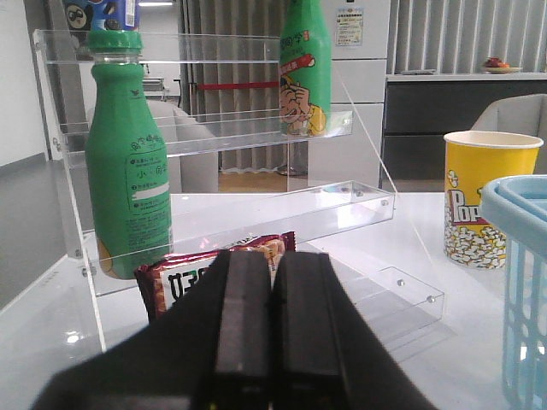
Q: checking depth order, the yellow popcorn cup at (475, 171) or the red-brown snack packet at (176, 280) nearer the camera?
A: red-brown snack packet
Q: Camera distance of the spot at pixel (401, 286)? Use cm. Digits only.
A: 54.7
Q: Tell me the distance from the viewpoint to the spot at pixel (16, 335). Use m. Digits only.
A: 0.454
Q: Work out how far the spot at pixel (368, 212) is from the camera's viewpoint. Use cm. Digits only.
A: 48.7
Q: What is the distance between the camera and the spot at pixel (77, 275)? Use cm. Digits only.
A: 58.5
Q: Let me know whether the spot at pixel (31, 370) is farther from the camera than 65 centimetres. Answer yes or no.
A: No.
